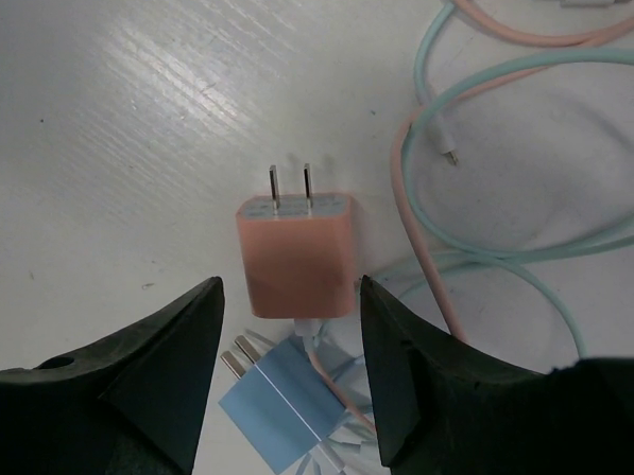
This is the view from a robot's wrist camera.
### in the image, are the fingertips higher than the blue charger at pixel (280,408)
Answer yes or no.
Yes.

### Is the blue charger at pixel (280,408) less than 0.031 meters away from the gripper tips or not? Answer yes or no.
no

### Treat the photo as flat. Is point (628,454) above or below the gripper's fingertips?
Point (628,454) appears below the gripper's fingertips in the photo.

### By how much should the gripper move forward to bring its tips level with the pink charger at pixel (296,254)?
Still 7 millimeters.

